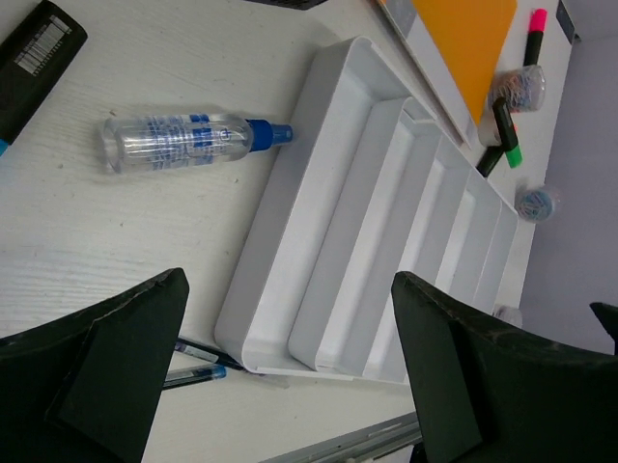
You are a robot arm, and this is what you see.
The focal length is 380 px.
> Say the depth of the spray bottle @ [183, 140]. (in centimetres) Roughly is fine. Answer in JSON.
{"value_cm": 23}
> Which one is farther, camera-wise: the point at [133, 384] or the point at [512, 267]? Answer in JSON.
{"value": "point at [512, 267]"}
> Tell me the distance from the viewpoint to the point at [93, 53]. (in centimetres) Roughly is fine. Answer in JSON.
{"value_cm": 21}
> Give me the range from the camera to the point at [562, 94]. (in centimetres) Roughly is fine. Answer in JSON.
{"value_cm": 78}
> What is the Euclidean distance between the point at [133, 384] and the point at [512, 267], in centimetres? Roughly is fine. Answer in JSON.
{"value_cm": 71}
> I want the depth gap: how far behind the point at [446, 365] is the point at [341, 184], in centimetres? Roughly is fine. Answer in JSON.
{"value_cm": 26}
